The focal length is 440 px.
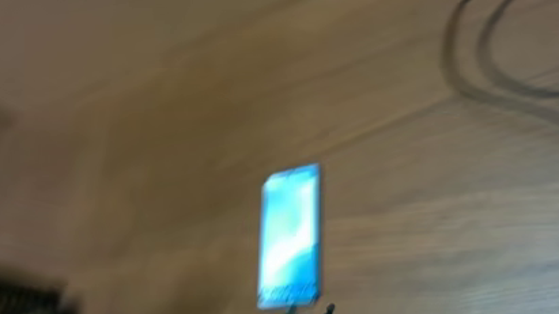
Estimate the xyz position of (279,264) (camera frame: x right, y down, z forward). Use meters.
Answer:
(0.001, 0.121, 0.495)

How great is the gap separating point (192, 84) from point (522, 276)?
56.8 centimetres

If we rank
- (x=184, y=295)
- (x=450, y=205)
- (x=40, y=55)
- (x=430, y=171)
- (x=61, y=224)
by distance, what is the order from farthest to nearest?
(x=40, y=55) → (x=61, y=224) → (x=184, y=295) → (x=430, y=171) → (x=450, y=205)

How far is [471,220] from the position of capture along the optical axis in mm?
401

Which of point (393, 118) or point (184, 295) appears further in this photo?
point (184, 295)

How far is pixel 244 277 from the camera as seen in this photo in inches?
20.56

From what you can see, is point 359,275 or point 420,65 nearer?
point 359,275

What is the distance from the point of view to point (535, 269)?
0.352m

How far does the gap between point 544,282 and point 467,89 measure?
0.215 m

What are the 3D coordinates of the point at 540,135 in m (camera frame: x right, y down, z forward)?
(0.249, -0.021, 0.397)

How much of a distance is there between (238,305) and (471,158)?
306mm

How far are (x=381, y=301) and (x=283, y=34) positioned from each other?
1.383ft

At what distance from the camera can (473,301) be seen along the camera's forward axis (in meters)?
0.370

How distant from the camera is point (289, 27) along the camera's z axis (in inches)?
26.39

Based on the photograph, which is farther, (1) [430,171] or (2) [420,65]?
(2) [420,65]

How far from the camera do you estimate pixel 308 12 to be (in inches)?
26.05

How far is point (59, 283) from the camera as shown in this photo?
0.719 meters

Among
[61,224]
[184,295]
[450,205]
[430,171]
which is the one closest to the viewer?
[450,205]

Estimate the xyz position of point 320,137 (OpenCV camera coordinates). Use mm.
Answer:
(52, -23, 548)

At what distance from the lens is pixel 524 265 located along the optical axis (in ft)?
1.177

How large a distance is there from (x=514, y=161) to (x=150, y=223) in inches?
19.44

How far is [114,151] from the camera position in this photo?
78.8cm

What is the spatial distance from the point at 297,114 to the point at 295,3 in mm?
206
